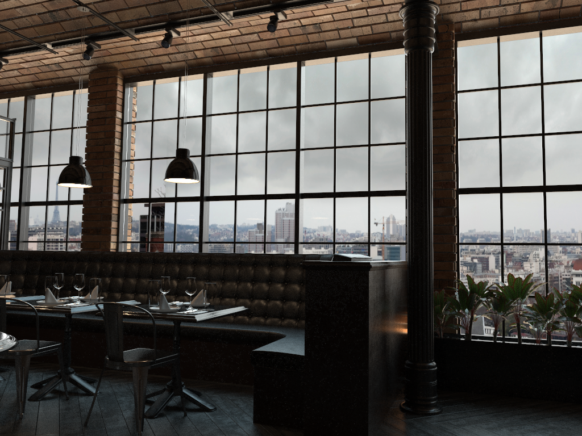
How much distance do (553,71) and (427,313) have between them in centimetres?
285

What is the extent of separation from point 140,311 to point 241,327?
121 centimetres

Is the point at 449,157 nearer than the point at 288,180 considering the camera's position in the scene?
Yes

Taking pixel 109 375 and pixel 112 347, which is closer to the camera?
pixel 112 347

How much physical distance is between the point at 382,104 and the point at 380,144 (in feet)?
1.45

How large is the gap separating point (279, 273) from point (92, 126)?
11.2 feet

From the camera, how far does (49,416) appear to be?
12.0ft

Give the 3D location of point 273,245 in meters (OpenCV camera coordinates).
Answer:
(-0.21, 0.32, 5.83)

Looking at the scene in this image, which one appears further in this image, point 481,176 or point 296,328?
point 481,176

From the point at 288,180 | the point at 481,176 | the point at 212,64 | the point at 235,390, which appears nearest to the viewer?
the point at 235,390

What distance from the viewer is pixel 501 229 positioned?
16.4 ft

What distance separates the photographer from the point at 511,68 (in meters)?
5.08

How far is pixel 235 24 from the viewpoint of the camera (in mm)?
5499

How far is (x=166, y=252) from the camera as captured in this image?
18.7 feet

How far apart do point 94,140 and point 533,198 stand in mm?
5284

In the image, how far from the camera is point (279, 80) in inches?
235

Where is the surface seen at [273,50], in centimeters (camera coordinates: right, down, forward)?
(-20, -194, 585)

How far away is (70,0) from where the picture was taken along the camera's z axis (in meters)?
4.98

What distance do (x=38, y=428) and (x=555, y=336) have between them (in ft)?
14.5

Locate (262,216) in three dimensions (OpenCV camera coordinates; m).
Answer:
(-0.33, -0.02, 5.90)

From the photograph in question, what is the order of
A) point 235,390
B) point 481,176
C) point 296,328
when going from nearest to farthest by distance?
point 235,390
point 296,328
point 481,176

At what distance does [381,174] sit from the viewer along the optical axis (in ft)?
17.9

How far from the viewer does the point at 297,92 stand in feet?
19.0
